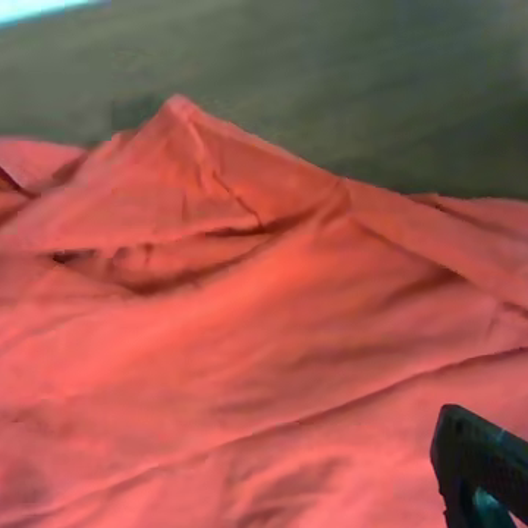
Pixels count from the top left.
Q1. How should I move, left or right, to get my gripper in line with the orange-red T-shirt located at (294, 338)?
A1. right

Q2. How far ahead, along the approach direction, is the orange-red T-shirt located at (294, 338) from the gripper fingers?
A2. roughly 0.135m

